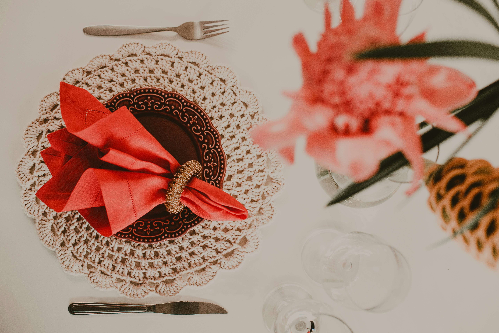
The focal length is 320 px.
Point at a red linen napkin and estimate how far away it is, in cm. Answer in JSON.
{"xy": [117, 168], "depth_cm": 37.3}
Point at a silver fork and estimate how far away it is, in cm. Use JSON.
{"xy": [180, 29], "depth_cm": 46.3}
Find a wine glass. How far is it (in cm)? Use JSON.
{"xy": [357, 269], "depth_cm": 43.0}
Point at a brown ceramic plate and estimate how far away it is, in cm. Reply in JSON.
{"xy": [181, 145], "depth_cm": 40.6}
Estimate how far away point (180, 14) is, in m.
0.479
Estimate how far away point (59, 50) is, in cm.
48.1
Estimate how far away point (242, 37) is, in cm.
47.3
